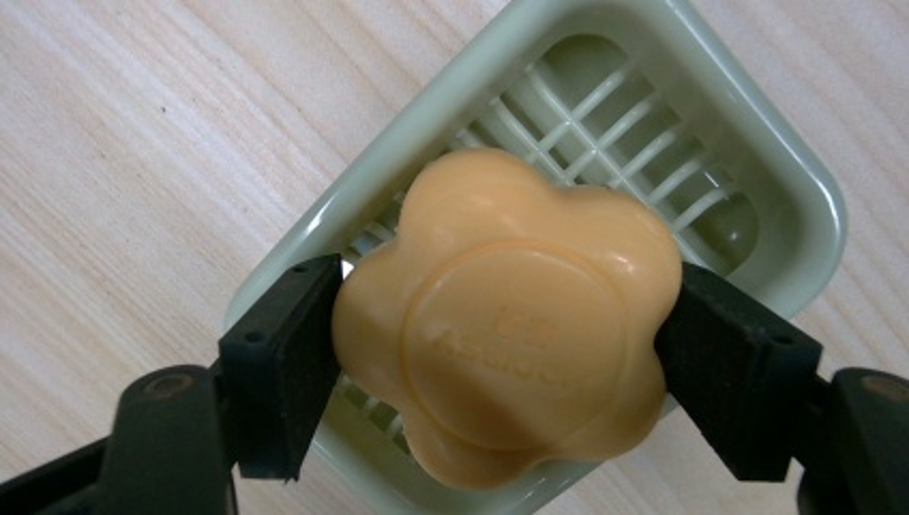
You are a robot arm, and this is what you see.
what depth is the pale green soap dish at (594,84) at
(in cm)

10.6

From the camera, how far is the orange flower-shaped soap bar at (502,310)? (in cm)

7.3

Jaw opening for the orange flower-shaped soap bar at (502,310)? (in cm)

5.9

